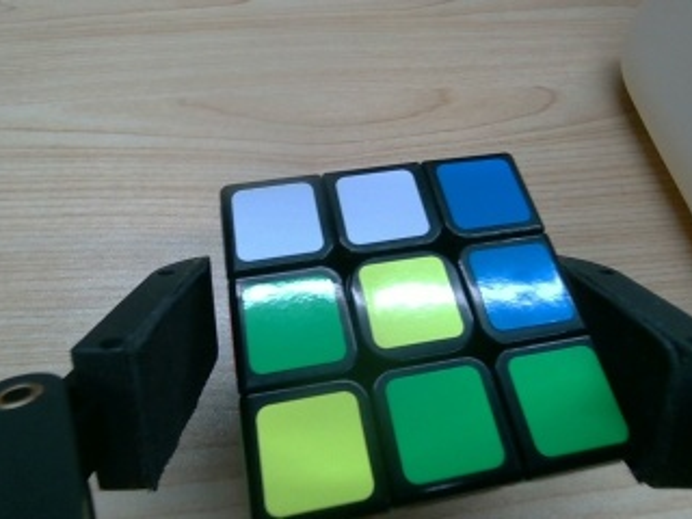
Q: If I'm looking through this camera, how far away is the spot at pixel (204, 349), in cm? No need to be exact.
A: 9 cm.
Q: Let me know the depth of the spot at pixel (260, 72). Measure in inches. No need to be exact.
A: 7 in.
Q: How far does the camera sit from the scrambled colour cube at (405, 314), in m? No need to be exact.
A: 0.06 m.
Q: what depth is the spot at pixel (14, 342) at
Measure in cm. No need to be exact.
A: 12 cm.
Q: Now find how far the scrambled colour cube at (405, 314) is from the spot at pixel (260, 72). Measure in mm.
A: 142 mm.
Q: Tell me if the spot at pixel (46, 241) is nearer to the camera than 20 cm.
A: Yes.
